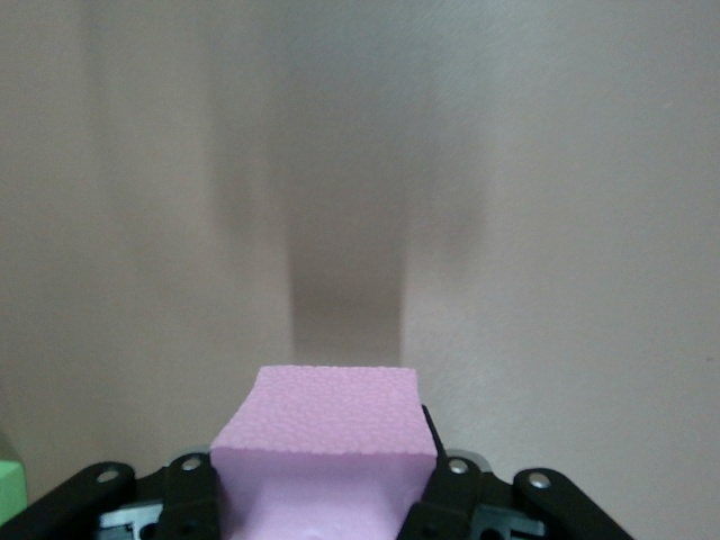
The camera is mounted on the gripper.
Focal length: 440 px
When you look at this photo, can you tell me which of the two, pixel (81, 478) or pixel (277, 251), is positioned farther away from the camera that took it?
pixel (277, 251)
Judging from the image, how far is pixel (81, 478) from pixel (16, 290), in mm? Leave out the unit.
224
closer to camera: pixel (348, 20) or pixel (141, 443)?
pixel (348, 20)
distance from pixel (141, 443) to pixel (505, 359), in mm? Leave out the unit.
229
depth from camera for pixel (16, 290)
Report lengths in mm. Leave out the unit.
269
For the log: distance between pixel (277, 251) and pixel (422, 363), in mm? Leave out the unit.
103
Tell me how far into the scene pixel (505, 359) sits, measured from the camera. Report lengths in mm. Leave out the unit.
239
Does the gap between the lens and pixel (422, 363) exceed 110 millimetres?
yep
